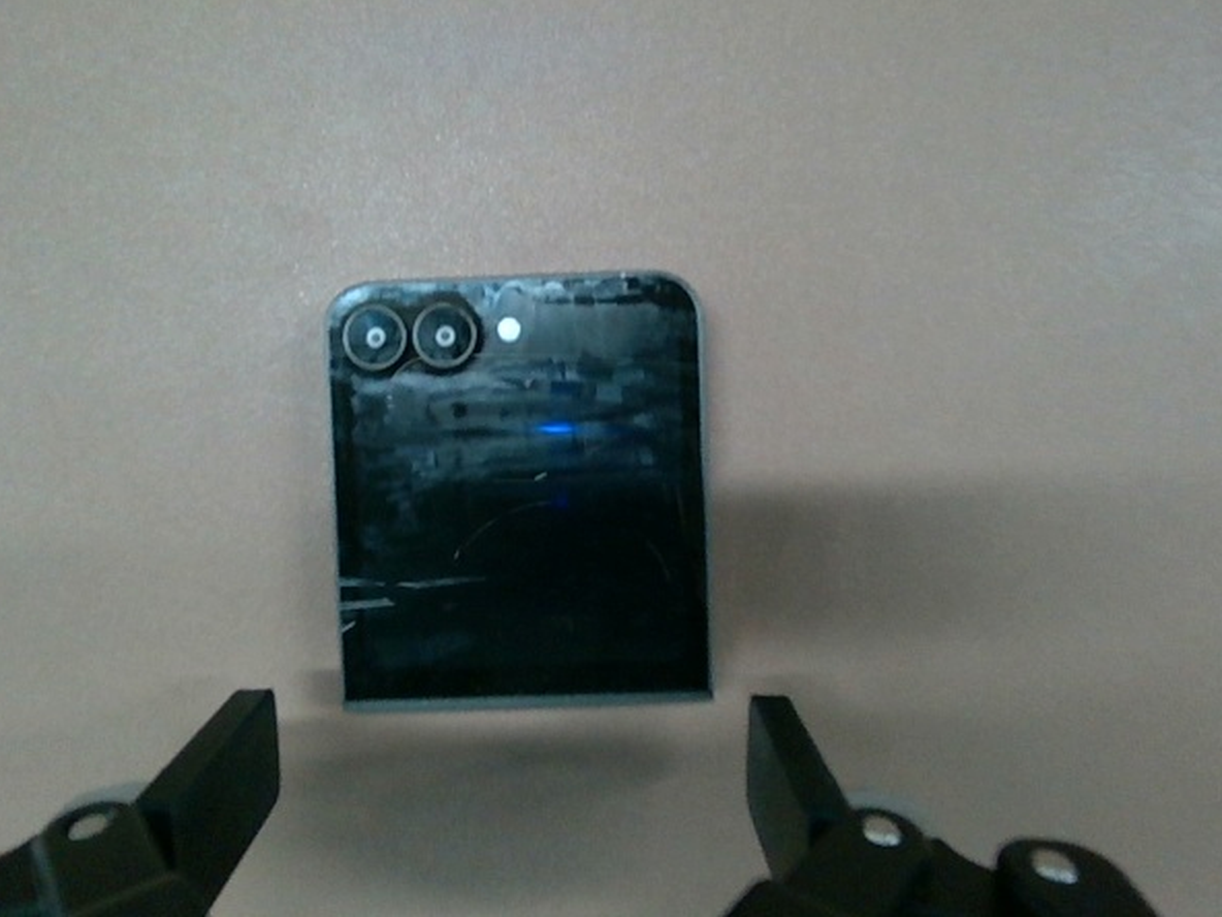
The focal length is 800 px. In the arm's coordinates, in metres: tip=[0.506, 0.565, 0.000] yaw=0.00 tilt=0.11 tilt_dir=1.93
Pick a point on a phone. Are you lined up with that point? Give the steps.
Phone: at (519, 443)
Spot straight below the gripper: (520, 715)
Gap right in the picture ≈ 0.002 m
Gap up in the picture ≈ 0.056 m
Picture right, in the arm's axes = (cos(yaw), sin(yaw)) = (cos(0.00), sin(0.00)) = (1.000, 0.000)
Picture up, in the arm's axes = (-sin(yaw), cos(yaw)) = (0.000, 1.000)
Move = gap right × picture right + gap up × picture up = 0.002 × (1.000, 0.000) + 0.056 × (0.000, 1.000) = (0.002, 0.056) m
New position = tip + move = (0.506, 0.565) + (0.002, 0.056) = (0.508, 0.621) m
Distance to move = √(0.002² + 0.056²) = 0.056 m
Lined up (within 0.02 m)? 0.056 ≥ 0.02, so no
